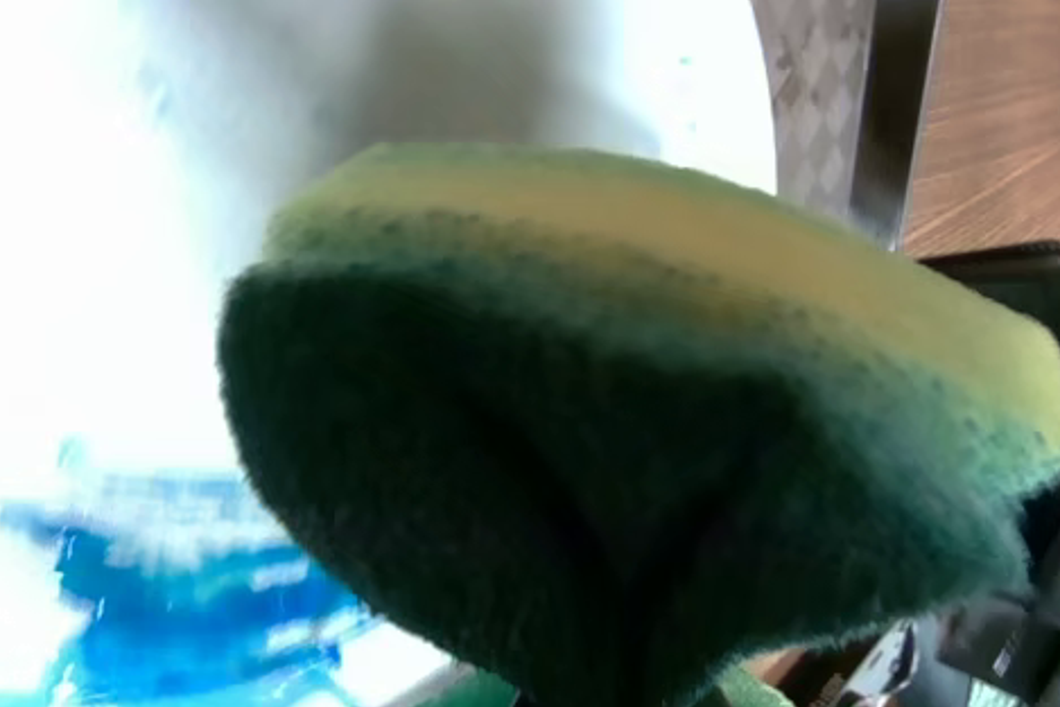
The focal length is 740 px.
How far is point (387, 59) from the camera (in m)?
0.110
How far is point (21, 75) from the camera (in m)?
0.080
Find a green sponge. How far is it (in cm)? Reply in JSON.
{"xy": [656, 439], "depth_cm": 5.7}
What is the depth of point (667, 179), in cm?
6.7
